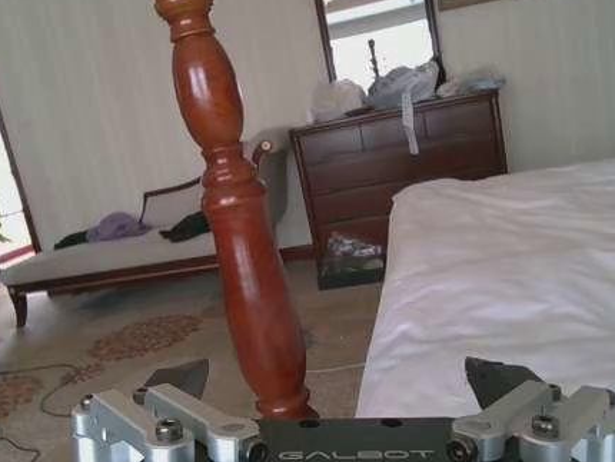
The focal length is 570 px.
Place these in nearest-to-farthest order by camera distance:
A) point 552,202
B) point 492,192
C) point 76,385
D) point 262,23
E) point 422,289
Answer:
point 422,289 → point 552,202 → point 492,192 → point 76,385 → point 262,23

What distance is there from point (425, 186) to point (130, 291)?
2702 mm

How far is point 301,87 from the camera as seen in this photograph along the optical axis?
12.030 ft

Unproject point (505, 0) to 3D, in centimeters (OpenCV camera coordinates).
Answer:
(118.7, -137.8, 337.7)

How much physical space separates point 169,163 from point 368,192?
1482 millimetres

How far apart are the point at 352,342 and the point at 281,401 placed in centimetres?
157.5

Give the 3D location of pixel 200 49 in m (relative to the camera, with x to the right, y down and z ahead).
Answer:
(-0.127, -0.218, 0.679)

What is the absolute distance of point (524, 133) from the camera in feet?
11.54

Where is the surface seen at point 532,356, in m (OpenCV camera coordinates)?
(0.227, 0.127, 0.563)

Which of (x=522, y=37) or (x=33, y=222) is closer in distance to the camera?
(x=522, y=37)

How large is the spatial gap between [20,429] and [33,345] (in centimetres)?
110.4

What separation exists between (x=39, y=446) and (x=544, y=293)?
1.83m

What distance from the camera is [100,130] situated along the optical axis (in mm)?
3947

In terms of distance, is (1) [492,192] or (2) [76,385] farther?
(2) [76,385]

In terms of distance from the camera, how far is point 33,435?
200.1 cm

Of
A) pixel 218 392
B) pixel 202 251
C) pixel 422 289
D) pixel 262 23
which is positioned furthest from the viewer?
pixel 262 23

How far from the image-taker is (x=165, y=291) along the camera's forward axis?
366.6cm

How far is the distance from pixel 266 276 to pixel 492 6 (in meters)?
3.22

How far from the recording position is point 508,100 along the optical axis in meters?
3.49

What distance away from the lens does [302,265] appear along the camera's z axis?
374.6 cm

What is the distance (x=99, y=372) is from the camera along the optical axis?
2482mm

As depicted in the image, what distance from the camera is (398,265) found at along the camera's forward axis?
40.33 inches

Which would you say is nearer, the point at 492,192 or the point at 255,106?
the point at 492,192
